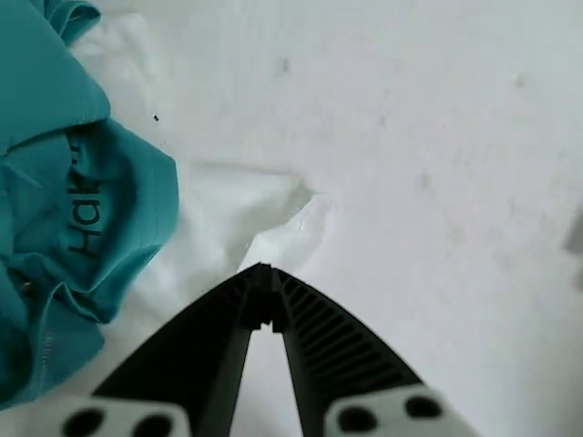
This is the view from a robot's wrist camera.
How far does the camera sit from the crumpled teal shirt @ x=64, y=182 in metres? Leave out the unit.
0.196
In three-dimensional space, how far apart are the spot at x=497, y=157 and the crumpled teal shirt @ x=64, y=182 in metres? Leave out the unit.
0.230
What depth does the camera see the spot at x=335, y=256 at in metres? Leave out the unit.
0.238
